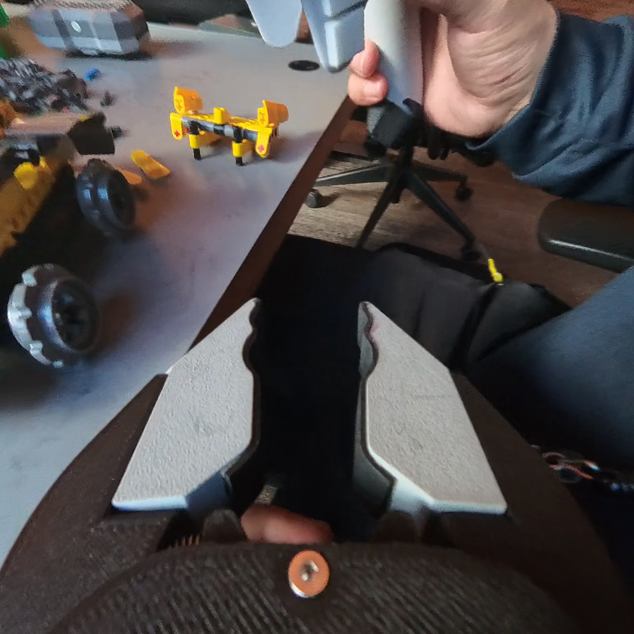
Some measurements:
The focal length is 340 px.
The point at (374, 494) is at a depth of 7 cm.
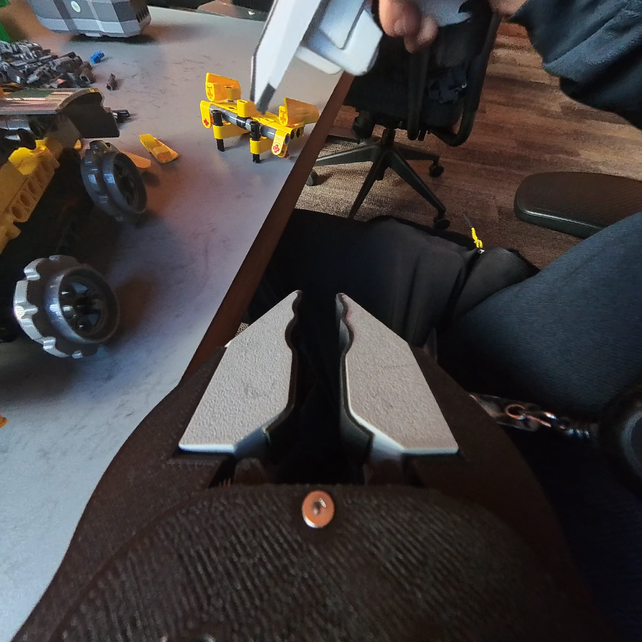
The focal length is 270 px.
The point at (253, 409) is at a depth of 7 cm.
